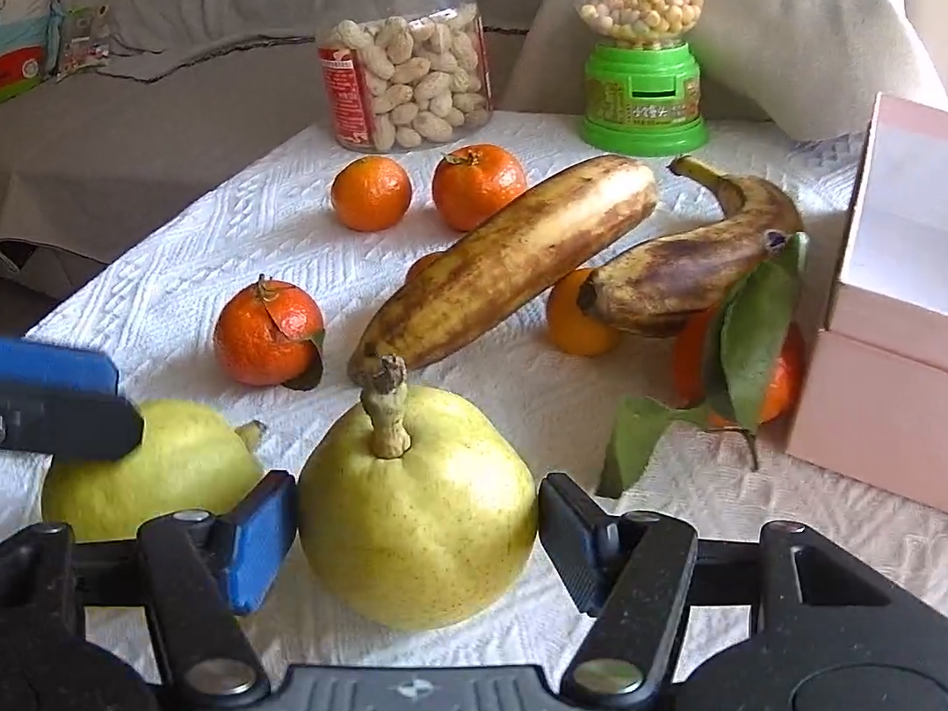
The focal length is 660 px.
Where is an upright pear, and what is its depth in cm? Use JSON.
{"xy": [415, 505], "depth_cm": 11.7}
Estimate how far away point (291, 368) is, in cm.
24.8
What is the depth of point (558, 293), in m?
0.24
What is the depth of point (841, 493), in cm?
17.2
